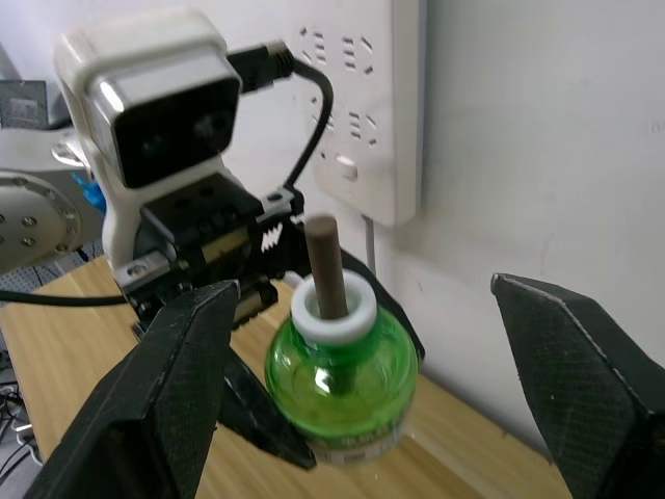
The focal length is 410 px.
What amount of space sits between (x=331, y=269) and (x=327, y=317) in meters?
0.02

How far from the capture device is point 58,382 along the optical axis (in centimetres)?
41.7

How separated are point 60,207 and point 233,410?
15.2cm

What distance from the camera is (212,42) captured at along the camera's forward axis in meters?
0.12

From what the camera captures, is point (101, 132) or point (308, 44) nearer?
point (101, 132)

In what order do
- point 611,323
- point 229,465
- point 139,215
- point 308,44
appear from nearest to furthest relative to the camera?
point 611,323, point 139,215, point 308,44, point 229,465

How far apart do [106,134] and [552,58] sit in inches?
7.58

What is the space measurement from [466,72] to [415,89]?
3.3 cm

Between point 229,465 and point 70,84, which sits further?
point 229,465

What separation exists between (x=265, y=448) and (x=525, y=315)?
83 mm

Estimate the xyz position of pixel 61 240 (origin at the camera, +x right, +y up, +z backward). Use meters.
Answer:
(-0.141, 0.003, -0.209)

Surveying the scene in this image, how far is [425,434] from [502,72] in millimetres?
265

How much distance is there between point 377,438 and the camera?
0.393ft

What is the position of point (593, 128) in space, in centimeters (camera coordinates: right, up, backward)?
(12.5, 5.7, -19.1)

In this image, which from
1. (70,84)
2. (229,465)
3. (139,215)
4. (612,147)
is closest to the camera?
(70,84)

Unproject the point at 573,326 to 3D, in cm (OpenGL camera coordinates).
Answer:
(4.3, -1.4, -7.2)

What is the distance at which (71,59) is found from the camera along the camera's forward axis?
0.10 metres

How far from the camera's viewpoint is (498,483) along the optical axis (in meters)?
0.29

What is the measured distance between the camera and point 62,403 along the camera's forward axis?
393 millimetres

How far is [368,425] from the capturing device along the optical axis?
117 millimetres

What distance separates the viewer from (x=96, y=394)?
6.4 cm

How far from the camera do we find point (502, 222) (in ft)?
0.83
